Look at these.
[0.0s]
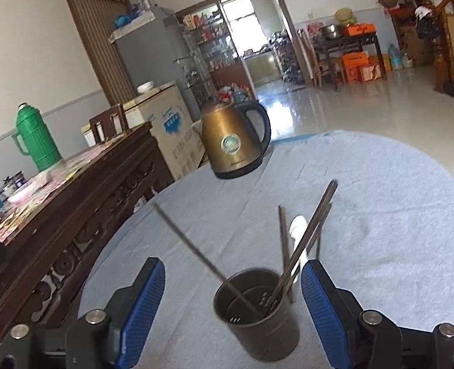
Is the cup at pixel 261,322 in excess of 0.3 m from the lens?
No
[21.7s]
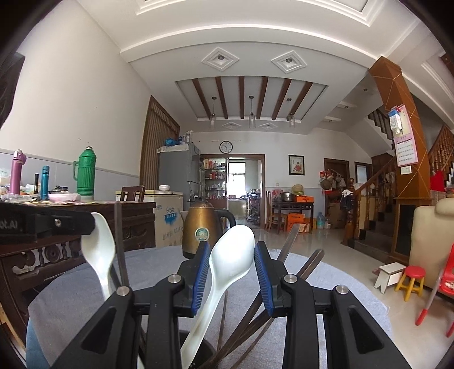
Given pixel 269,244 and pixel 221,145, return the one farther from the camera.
Pixel 221,145 is more distant.
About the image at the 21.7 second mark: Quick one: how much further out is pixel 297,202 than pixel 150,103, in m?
Around 1.422 m deeper.
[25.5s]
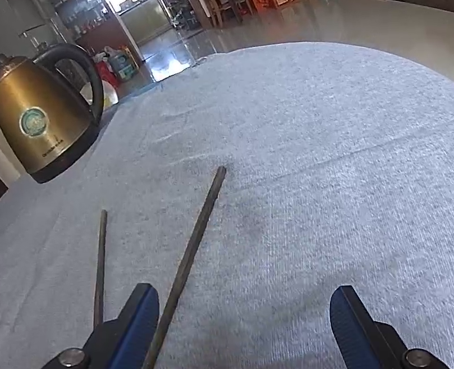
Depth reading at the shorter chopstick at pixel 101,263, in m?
It's about 0.293 m away.
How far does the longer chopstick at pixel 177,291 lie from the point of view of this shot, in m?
It's 0.228 m away.
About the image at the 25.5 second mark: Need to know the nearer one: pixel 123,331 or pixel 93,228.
Pretty sure it's pixel 123,331.
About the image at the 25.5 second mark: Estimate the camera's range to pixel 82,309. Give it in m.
I'd estimate 0.259 m.
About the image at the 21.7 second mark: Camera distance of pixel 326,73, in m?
Its depth is about 1.827 m.
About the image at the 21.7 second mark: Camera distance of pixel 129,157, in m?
Roughly 2.150 m from the viewpoint.
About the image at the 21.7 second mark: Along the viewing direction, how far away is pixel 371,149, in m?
Around 4.102 m.
